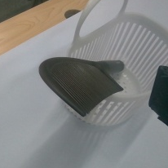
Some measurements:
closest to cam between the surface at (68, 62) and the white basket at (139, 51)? surface at (68, 62)
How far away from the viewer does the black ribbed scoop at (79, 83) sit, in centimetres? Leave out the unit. 13.0
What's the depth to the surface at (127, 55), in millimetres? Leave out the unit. 287
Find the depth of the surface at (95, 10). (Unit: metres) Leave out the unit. 0.403
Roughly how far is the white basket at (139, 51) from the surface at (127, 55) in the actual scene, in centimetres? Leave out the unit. 2.2
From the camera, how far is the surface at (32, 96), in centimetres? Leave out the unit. 25.0
